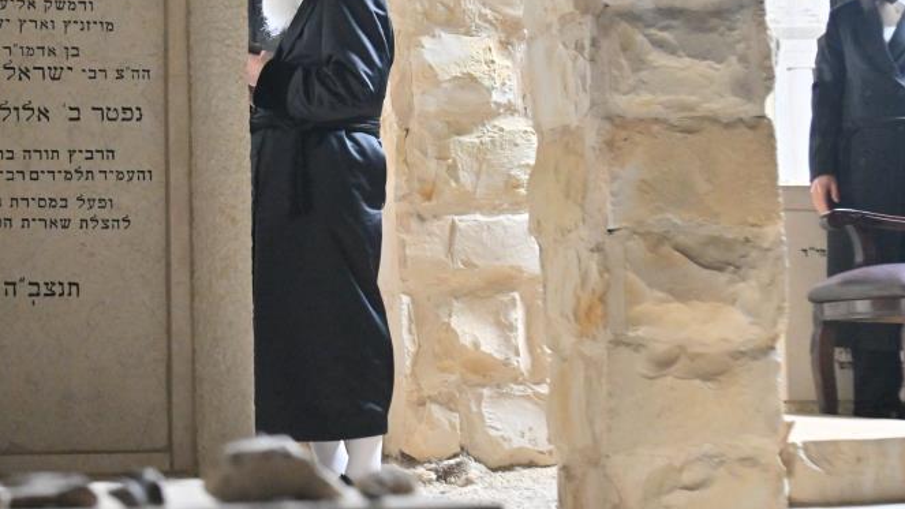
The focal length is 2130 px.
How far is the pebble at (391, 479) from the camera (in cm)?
205.0
